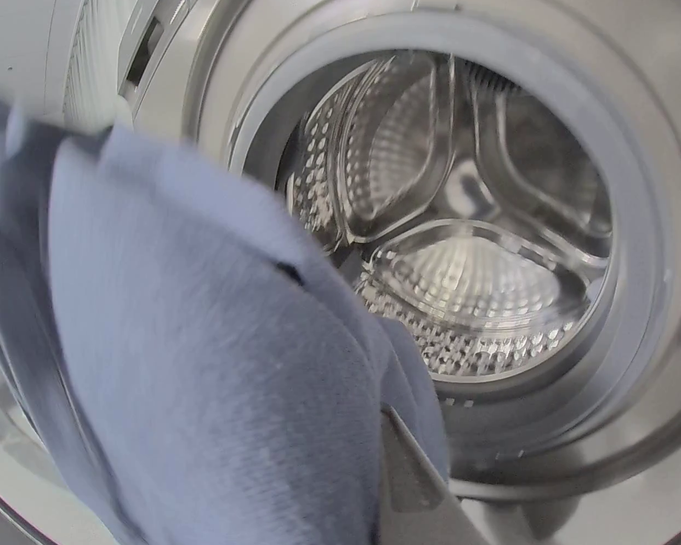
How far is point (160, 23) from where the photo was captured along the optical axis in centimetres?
18.4

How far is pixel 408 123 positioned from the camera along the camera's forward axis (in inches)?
15.79

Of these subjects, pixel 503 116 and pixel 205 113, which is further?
pixel 503 116

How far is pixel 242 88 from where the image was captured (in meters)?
0.185

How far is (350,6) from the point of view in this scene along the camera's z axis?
0.375 feet

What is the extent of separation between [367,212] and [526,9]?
0.452 meters

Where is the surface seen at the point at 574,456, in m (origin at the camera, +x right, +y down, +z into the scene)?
(0.165, 0.136, 0.147)

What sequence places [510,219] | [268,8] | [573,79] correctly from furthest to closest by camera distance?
[510,219] > [268,8] > [573,79]

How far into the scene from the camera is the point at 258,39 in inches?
6.10

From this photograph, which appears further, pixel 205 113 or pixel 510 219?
pixel 510 219

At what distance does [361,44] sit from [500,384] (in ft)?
0.954

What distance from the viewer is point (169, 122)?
244 mm

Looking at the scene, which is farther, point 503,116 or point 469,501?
point 503,116

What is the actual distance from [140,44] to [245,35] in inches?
6.42

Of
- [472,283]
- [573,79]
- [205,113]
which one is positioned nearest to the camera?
[573,79]

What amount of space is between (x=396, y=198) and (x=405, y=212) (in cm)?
2.9

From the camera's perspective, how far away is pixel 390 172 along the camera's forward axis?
45.9 centimetres

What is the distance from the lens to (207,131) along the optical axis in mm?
227

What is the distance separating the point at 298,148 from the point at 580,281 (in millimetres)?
430

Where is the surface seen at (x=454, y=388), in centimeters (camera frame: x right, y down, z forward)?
(11.8, 12.4, 27.8)

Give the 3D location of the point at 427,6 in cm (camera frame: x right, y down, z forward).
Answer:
(3.8, -11.8, 9.3)

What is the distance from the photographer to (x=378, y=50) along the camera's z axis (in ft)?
0.381

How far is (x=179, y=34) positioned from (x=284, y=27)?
121mm
